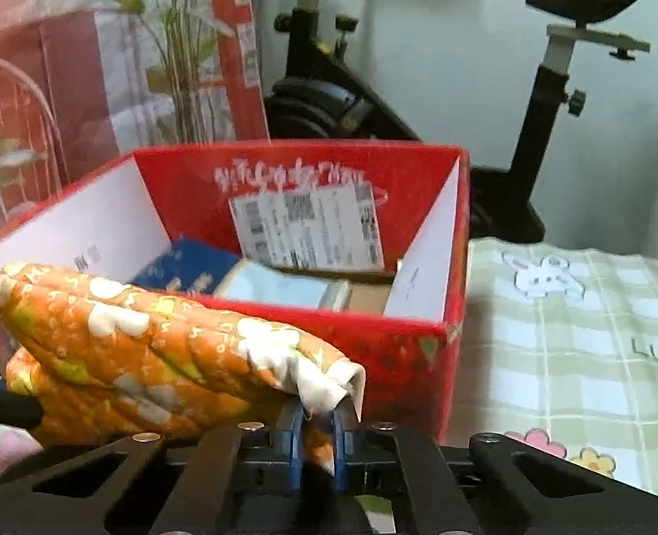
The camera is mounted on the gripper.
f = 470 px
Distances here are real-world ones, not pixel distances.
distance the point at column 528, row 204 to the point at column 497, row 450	99.1 cm
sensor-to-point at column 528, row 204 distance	97.2 cm
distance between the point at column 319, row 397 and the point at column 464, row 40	124.1 cm
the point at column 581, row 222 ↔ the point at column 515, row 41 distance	50.4 cm
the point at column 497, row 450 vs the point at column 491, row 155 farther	the point at column 491, row 155
